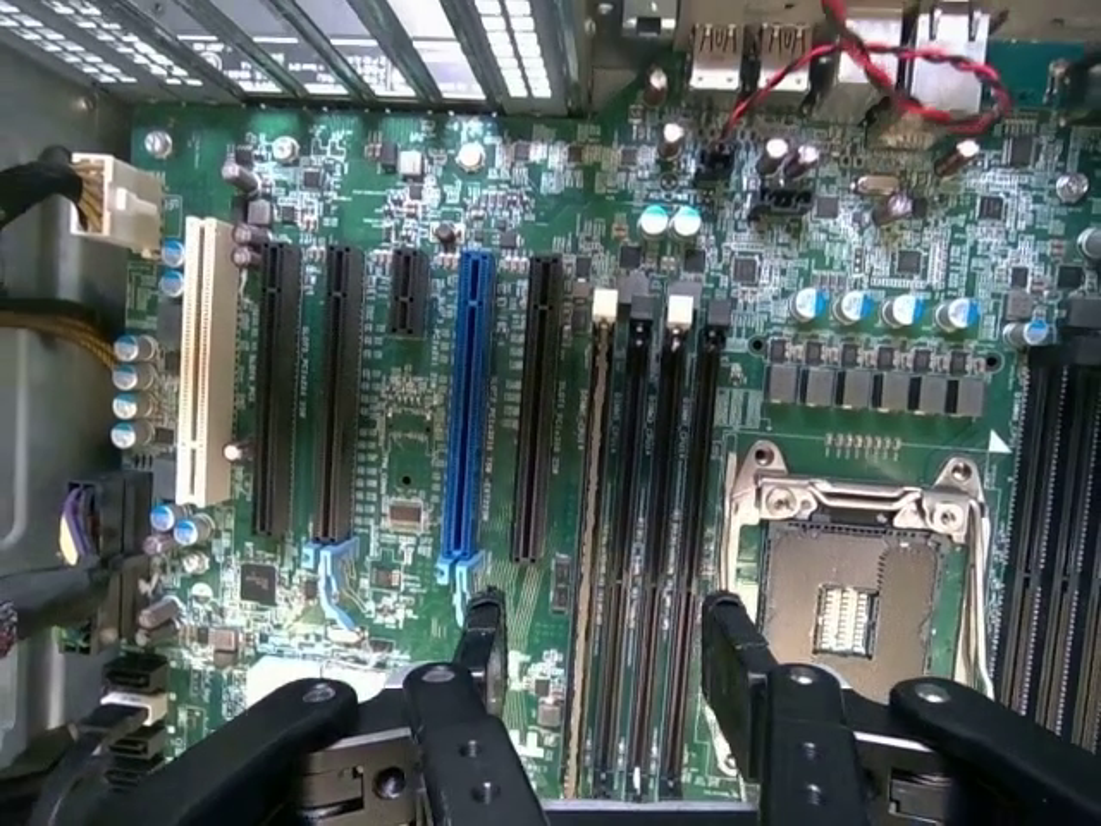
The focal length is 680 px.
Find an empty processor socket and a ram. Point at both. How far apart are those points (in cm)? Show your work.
Empty processor socket: at (852, 577), depth: about 19.8 cm
Ram: at (589, 515), depth: about 20.3 cm
Gap across the image: about 7.9 cm
Depth gap = 20.3 - 19.8 = 0.5 cm
Distance = sqrt(gap across the image^2 + depth gap^2) = sqrt(7.9^2 + 0.5^2) = 7.9 cm
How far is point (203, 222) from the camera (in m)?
0.197
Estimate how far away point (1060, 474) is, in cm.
19.1
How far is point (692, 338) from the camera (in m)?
0.197
